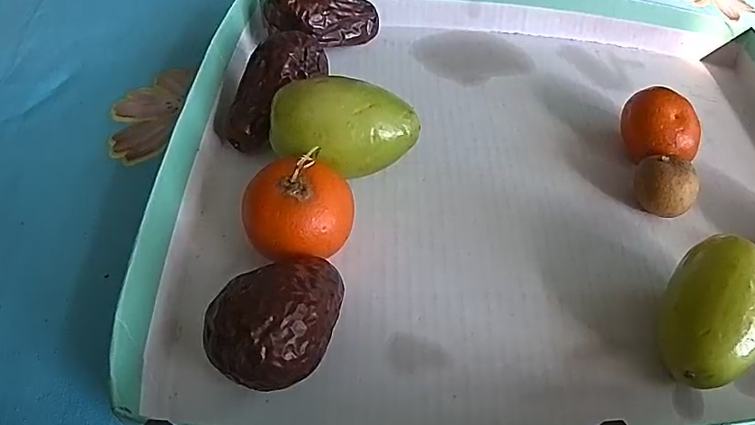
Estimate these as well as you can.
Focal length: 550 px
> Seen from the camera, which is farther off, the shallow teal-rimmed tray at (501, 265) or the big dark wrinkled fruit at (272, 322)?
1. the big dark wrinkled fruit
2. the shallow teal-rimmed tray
2
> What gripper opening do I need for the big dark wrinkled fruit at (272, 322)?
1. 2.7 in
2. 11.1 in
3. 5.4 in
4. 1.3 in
4
